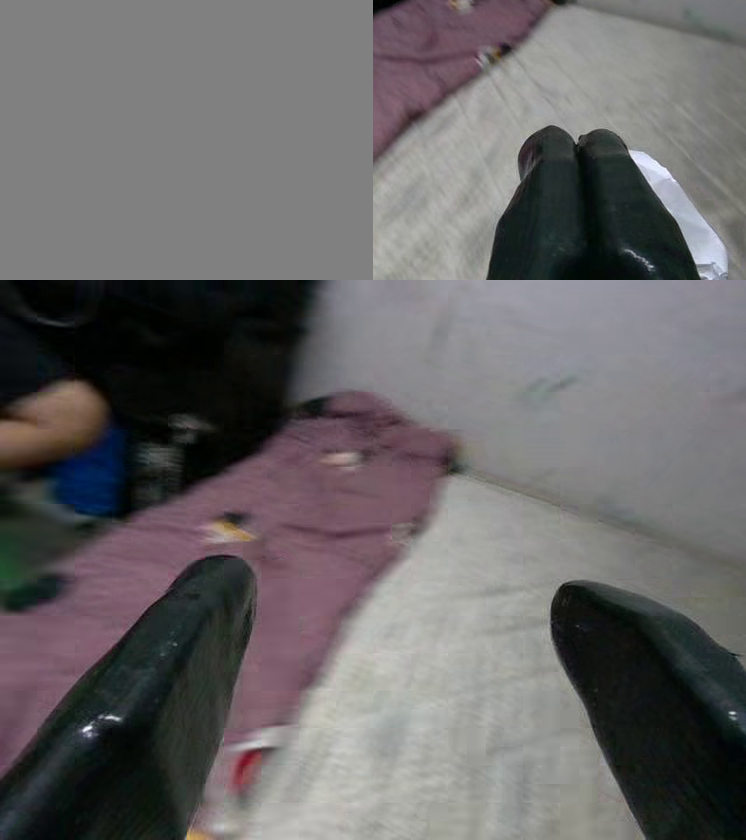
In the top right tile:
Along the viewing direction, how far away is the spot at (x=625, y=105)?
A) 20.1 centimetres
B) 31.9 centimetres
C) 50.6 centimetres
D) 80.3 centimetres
D
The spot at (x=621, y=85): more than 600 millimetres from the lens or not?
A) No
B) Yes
B
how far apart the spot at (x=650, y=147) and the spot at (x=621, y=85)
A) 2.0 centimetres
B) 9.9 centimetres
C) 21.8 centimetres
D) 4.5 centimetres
C
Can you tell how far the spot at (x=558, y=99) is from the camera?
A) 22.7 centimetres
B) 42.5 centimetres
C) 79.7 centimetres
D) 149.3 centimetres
C
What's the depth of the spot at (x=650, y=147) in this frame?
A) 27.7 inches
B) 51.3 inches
A
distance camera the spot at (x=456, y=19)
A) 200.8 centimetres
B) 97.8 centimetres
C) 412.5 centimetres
B
